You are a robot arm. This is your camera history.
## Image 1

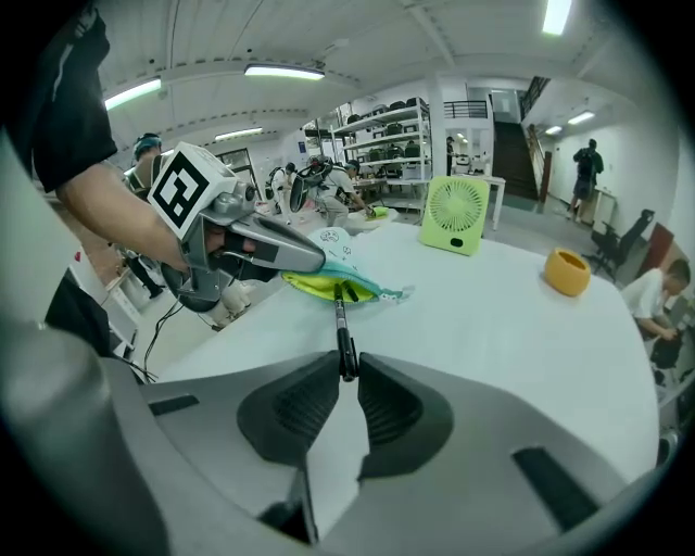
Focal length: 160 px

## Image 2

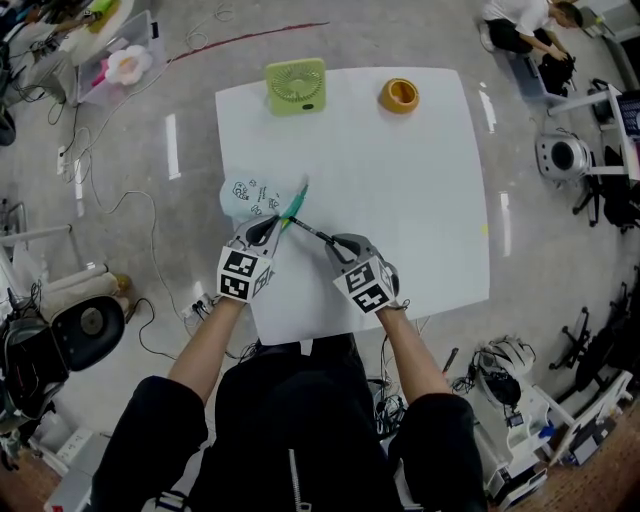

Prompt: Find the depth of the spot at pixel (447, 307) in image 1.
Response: 0.21 meters.

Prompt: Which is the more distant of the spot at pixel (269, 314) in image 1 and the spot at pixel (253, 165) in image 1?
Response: The spot at pixel (253, 165) in image 1.

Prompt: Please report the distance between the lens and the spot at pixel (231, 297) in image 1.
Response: 1.25 meters.

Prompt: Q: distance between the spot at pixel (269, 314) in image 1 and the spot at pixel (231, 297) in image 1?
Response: 1.35 meters.

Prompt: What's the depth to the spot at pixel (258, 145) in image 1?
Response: 4.27 meters.

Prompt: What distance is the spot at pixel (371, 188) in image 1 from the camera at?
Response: 2.79 meters.

